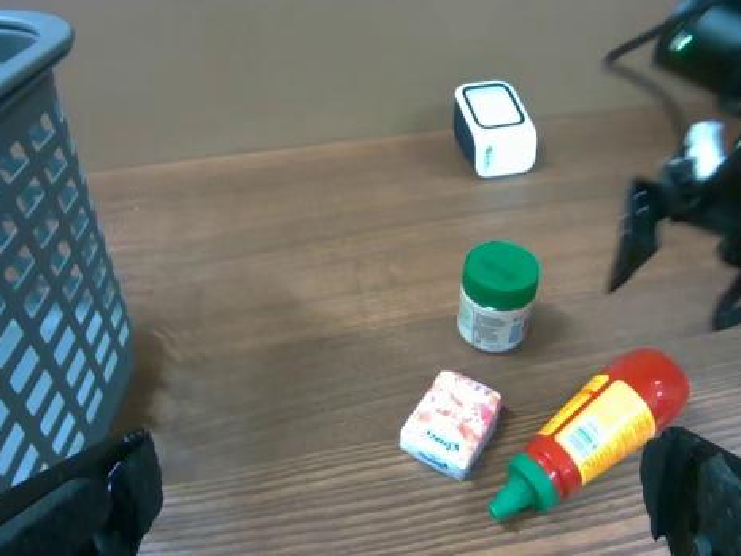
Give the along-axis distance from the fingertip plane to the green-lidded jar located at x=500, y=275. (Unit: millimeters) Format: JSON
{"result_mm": 322}
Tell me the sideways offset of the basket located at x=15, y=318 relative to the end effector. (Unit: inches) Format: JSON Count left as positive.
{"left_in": 8.4}
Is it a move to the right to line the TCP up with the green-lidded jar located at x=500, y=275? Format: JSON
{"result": true}
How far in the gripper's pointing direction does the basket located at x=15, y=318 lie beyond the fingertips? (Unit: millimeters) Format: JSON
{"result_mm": 166}
